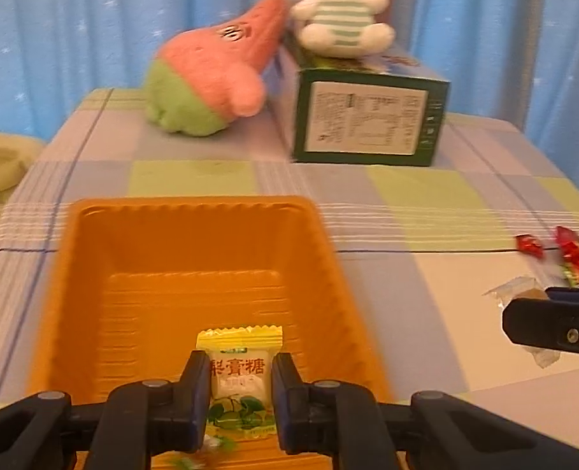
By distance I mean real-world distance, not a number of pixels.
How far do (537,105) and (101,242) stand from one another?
91.8 centimetres

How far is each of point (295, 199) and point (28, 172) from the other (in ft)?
1.125

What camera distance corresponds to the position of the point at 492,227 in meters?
0.551

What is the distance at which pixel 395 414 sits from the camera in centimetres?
9.7

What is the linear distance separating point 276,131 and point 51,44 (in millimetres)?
675

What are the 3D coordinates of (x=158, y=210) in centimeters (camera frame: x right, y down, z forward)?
(-11.1, -2.1, 39.5)

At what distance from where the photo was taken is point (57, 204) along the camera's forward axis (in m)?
0.481

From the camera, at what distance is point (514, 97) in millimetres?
848

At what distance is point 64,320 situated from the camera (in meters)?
0.290

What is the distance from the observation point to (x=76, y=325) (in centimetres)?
31.0

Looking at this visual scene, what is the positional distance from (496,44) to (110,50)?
806 mm

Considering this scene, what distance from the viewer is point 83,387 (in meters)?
0.292

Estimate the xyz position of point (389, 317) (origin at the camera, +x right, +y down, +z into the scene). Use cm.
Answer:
(9.0, 7.3, 41.5)

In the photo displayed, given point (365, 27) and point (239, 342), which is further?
point (365, 27)

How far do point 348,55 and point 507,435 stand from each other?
562 mm

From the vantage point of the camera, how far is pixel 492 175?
26.10 inches

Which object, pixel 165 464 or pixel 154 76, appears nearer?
pixel 165 464

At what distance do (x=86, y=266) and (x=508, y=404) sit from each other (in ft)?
1.201

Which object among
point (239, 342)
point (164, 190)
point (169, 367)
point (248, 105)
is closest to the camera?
point (239, 342)

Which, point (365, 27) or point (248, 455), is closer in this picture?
point (248, 455)

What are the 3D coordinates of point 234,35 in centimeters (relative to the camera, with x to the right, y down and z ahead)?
(-7.4, -28.3, 63.2)

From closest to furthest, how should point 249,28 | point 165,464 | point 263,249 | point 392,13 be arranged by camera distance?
point 165,464, point 263,249, point 249,28, point 392,13

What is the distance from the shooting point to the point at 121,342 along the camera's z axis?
353 millimetres
